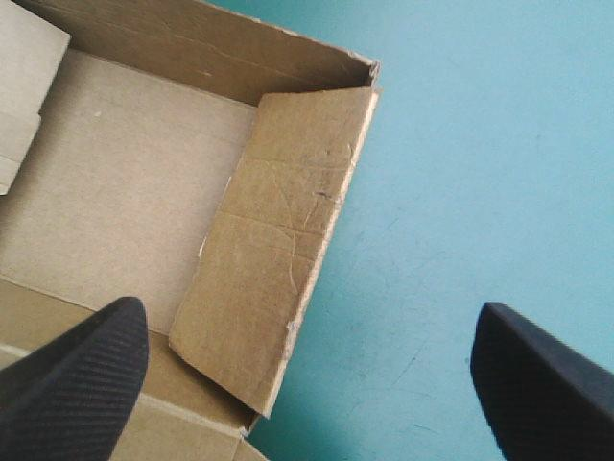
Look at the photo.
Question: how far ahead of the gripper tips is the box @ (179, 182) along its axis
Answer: About 8.1 inches.

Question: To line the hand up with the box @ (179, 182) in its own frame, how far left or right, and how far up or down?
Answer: Left: 3.5 inches, down: 1.0 inches.

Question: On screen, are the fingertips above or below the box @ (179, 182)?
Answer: Below.

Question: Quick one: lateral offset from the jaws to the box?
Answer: Left: 3.5 inches.

